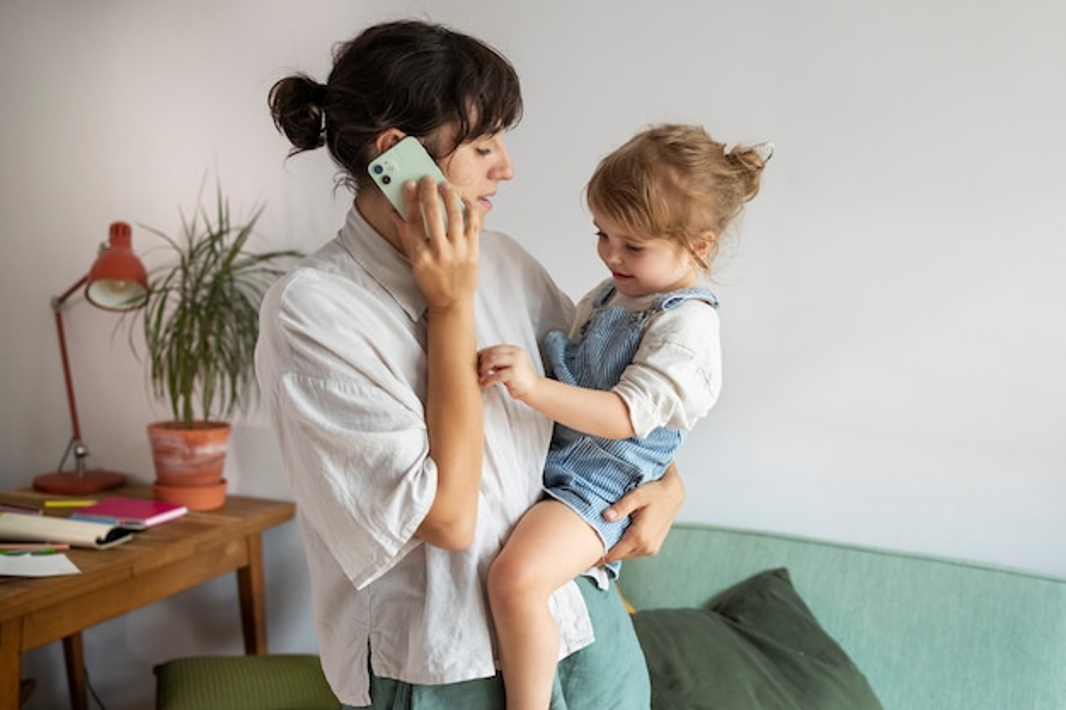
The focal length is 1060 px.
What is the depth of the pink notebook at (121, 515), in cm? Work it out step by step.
Endpoints: (69, 517), (187, 509)
Physical span ≈ 28.1 cm
Span in pixels = √((187 − 69)² + (517 − 509)²) = 118 px
Distance = focal length × physical span / span in pixels = 1060 × 28.1 / 118 = 252.4 cm
